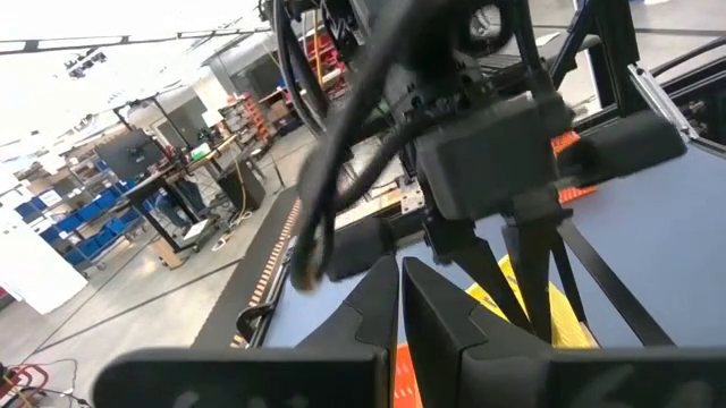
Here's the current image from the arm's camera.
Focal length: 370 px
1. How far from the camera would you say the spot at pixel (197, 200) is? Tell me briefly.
In camera coordinates, the spot at pixel (197, 200) has a depth of 385.8 centimeters.
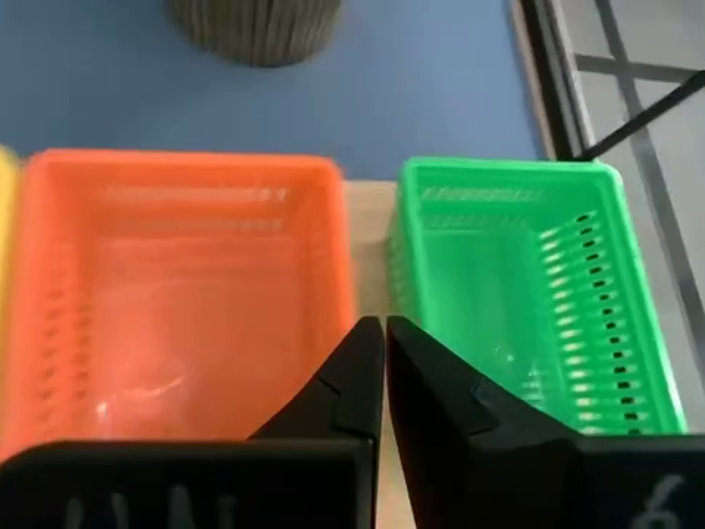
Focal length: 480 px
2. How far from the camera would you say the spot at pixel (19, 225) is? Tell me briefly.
In camera coordinates, the spot at pixel (19, 225) has a depth of 16.6 centimeters.
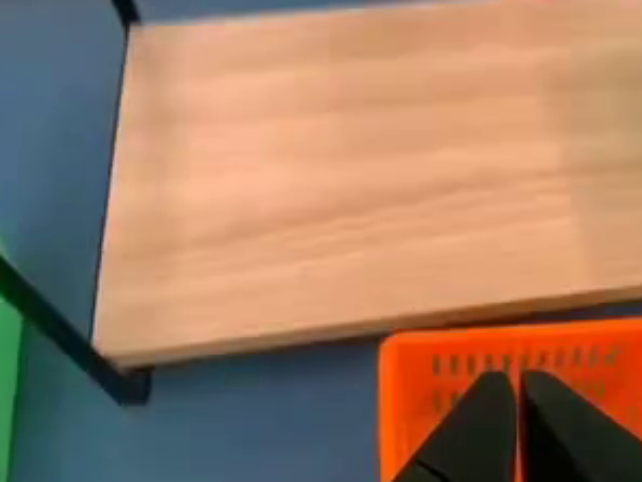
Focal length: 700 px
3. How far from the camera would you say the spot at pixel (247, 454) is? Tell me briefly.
In camera coordinates, the spot at pixel (247, 454) has a depth of 31.2 centimeters.
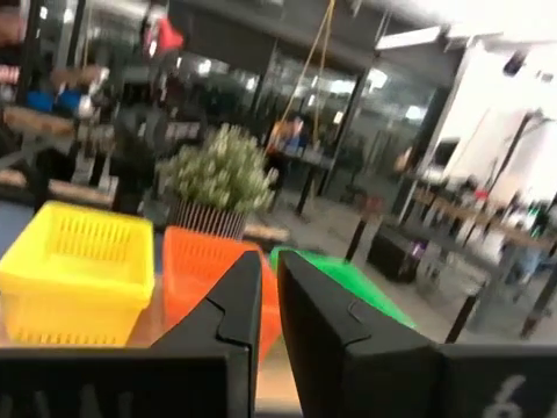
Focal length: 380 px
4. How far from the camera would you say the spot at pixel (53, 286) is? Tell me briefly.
In camera coordinates, the spot at pixel (53, 286) has a depth of 26.3 centimeters.
